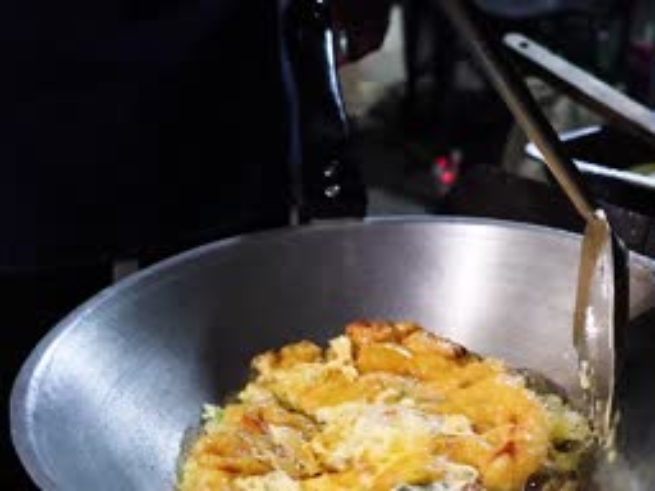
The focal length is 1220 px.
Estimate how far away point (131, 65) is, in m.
0.804
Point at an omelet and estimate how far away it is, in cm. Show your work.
Pixel: (374, 456)
Opposite edges: (180, 482), (589, 436)
Span in the image = √((589 - 180)² + (482 - 436)²) = 412 px
Actual span ≈ 22.4 cm
Distance from the camera = focal length × actual span / span in the image = 1220 × 22.4 / 412 = 66.3 cm
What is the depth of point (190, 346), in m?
0.748
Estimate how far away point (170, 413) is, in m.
0.729
